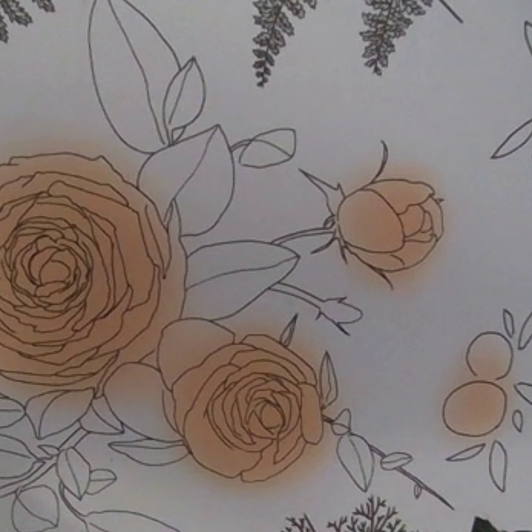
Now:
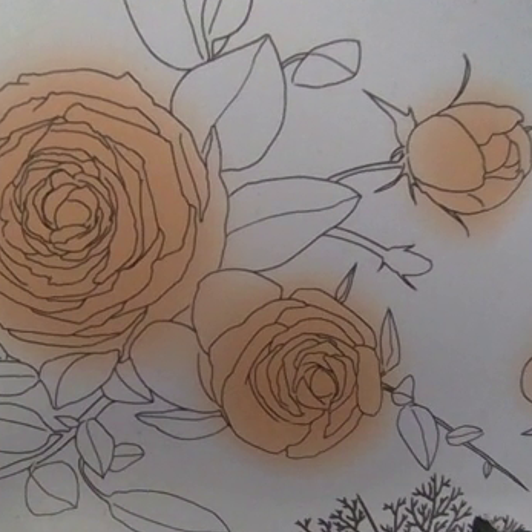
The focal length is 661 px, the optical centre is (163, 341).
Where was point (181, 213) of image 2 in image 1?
[147, 272]
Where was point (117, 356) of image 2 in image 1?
[92, 393]
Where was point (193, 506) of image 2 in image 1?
[160, 525]
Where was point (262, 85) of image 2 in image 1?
[214, 165]
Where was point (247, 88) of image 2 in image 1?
[201, 168]
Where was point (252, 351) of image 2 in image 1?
[209, 388]
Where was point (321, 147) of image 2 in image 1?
[264, 216]
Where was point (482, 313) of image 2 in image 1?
[406, 355]
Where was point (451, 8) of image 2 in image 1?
[370, 103]
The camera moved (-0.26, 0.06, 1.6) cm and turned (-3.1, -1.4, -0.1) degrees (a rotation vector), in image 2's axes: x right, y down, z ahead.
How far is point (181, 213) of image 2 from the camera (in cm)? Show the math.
Same point in image 1: (147, 272)
Lens distortion: small
With the camera's turn undone = (147, 272) rotated by (3.1, 1.4, 0.1) degrees = (163, 236)
Shift in y = 236 − 213 = 23 px
Pixels from centre = 236 − 341 = -105 px
Depth = (focal length × move down − pixels from centre × move ahead) / shift = (661 × 0.06 − (-105) × 1.6) / 23 = (39.66 − (-168)) / 23 = 207.66 / 23 = 9.0 cm
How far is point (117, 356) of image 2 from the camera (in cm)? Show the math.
Same point in image 1: (92, 393)
Lens distortion: small
With the camera's turn undone = (92, 393) rotated by (3.1, 1.4, 0.1) degrees = (108, 357)
Shift in x = 108 − 117 = -9 px, too small to triangulate
Depth ≈ 9.7 cm
